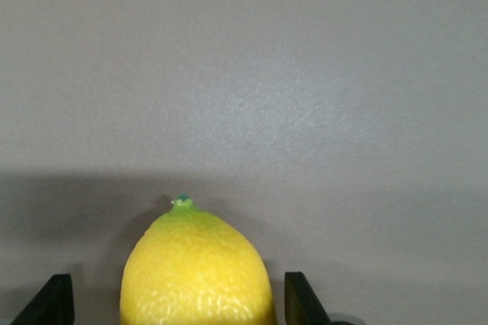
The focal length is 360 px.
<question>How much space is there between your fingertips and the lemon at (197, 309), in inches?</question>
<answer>approx. 2.1 in</answer>
